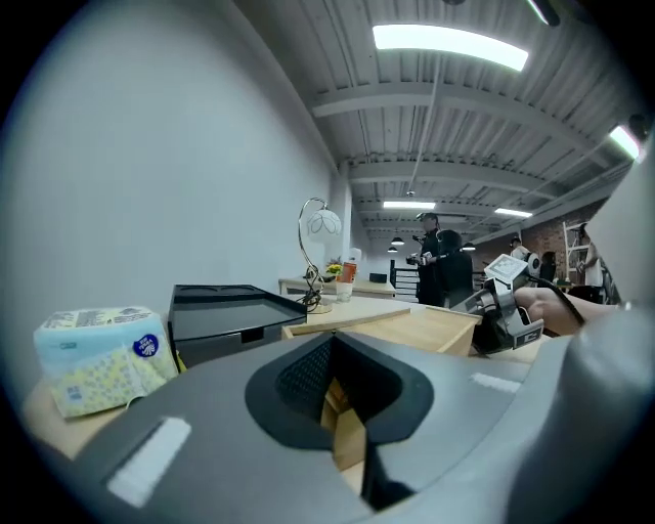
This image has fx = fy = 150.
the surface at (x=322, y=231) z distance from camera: 52.6 centimeters
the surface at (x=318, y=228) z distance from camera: 52.6 centimeters
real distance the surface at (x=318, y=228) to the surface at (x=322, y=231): 1.8 centimeters
